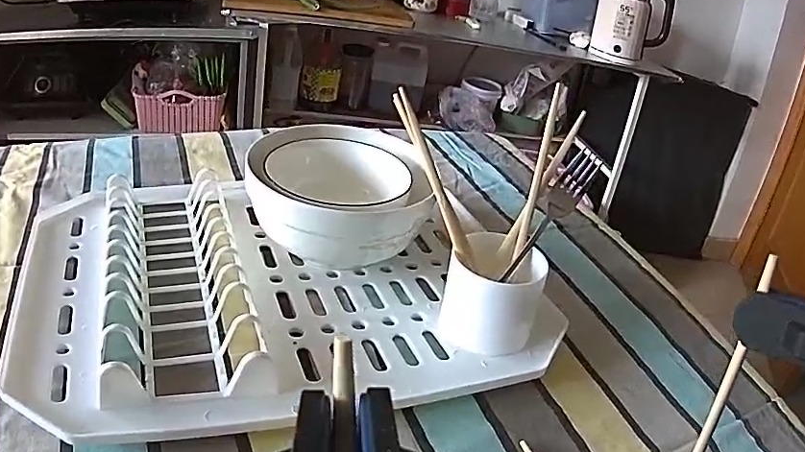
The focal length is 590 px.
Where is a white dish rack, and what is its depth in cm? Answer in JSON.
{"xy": [159, 315], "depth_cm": 39.7}
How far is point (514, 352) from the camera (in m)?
0.40
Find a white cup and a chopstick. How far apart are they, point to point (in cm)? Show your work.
White cup: pixel (485, 315), depth ≈ 37.8 cm
Chopstick: pixel (410, 124), depth ≈ 39.3 cm
Offset across the image ≈ 13.6 cm
Depth offset = 39.3 − 37.8 = 1.5 cm
Distance = √(offset across the image² + depth offset²) = √(13.6² + 1.5²) = 13.7 cm
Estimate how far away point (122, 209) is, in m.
0.49
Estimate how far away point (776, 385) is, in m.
1.41
